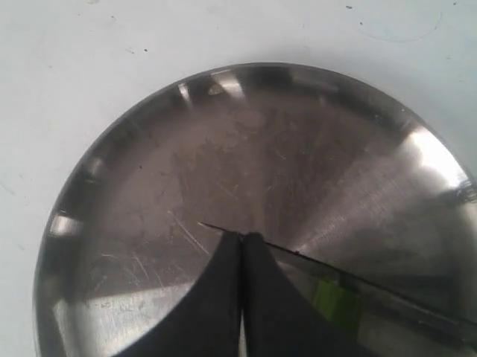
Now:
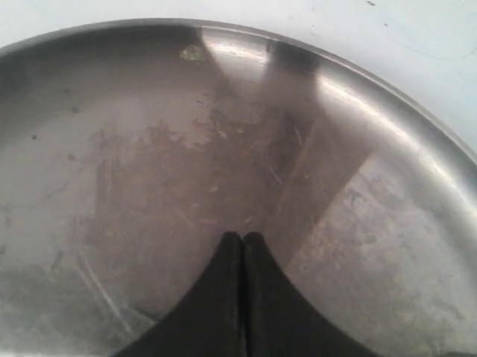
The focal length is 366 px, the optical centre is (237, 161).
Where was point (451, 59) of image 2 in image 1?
[412, 42]
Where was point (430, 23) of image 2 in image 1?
[396, 15]
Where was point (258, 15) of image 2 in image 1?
[263, 44]
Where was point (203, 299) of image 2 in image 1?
on the gripper
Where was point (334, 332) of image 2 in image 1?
on the gripper
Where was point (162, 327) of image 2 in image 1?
on the gripper
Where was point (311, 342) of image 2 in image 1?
on the gripper
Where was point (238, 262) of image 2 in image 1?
on the gripper
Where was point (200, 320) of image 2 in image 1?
on the gripper
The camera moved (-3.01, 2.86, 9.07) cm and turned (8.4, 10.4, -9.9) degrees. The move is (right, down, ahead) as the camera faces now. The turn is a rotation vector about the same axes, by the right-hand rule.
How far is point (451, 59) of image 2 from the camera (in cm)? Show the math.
In image 1: (412, 42)
Lens distortion: small
Without the rotation = (412, 42) rotated by (-8.4, -10.4, 9.9) degrees = (344, 128)
Shift in x = 344 - 451 = -107 px
Pixels from centre = 344 - 237 = 107 px
Depth = (focal length · move right - pixels from centre · move ahead) / shift = (366 · (-3.01) - 107 · 9.07) / (-107) = (-1101.66 - 970.49) / (-107) = -2072.15 / (-107) = 19.4 cm
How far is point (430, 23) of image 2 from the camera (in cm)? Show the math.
In image 1: (396, 15)
Lens distortion: small
Without the rotation = (396, 15) rotated by (-8.4, -10.4, 9.9) degrees = (333, 102)
Shift in x = 333 - 430 = -97 px
Pixels from centre = 333 - 237 = 96 px
Depth = (focal length · move right - pixels from centre · move ahead) / shift = (366 · (-3.01) - 96 · 9.07) / (-97) = (-1101.66 - 870.72) / (-97) = -1972.38 / (-97) = 20.3 cm
